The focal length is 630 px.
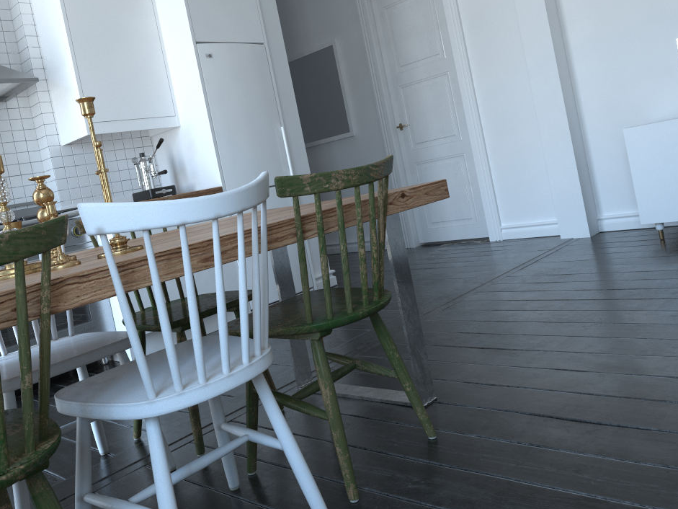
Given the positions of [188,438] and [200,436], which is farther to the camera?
[188,438]

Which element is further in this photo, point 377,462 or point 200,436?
point 200,436

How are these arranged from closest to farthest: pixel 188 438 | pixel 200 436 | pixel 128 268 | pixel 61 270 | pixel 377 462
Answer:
pixel 128 268
pixel 61 270
pixel 377 462
pixel 200 436
pixel 188 438

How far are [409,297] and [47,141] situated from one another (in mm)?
2876

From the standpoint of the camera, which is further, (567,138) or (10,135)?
(567,138)

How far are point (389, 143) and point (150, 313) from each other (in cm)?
390

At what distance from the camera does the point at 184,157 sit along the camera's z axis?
4242mm

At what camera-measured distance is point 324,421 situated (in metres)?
2.20

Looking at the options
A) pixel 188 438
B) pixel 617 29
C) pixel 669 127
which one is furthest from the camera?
pixel 617 29

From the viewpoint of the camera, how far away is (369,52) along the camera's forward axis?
5.74 meters

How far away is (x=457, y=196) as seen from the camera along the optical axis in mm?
5568

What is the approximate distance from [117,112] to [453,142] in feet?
9.39

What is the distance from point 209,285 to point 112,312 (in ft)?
1.89

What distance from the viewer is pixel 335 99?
20.2 feet

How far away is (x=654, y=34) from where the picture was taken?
4141 millimetres

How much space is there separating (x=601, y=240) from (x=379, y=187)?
314 cm

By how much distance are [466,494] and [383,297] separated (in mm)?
527

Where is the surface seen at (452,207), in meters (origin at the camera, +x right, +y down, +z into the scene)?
(1.01, -0.42, 5.63)

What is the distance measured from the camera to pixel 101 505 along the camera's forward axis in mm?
1445

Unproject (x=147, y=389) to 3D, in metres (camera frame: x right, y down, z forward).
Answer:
(-0.37, 0.26, 1.27)

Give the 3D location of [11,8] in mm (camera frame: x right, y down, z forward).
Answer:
(-2086, -1563, 3910)

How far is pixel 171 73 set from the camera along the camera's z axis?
4.14m

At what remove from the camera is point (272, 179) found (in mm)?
4294
